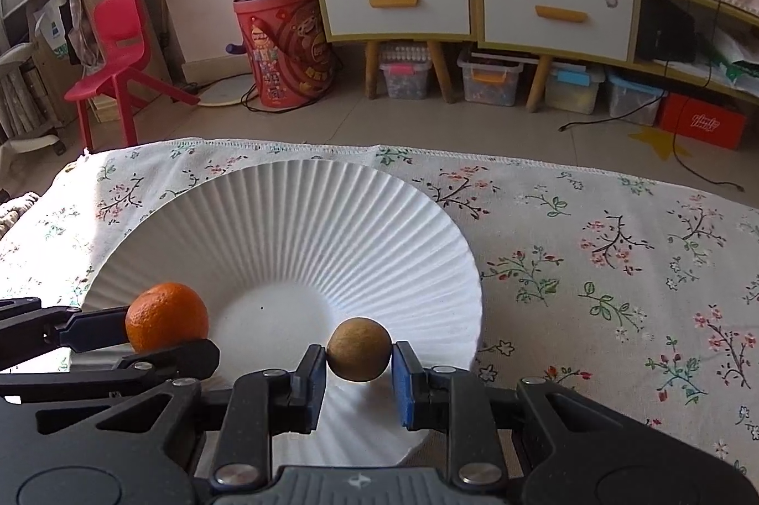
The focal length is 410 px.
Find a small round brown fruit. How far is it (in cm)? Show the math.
Location: (360, 348)
Edges: (345, 379), (374, 321)
Apparent size = sqrt((374 - 345)^2 + (379 - 321)^2) = 65 px
True size: about 2.3 cm
Depth = focal length * true size / apparent size = 410 * 2.3 / 65 = 14.5 cm
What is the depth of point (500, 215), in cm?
26.7
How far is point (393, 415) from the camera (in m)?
0.152
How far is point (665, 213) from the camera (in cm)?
24.6
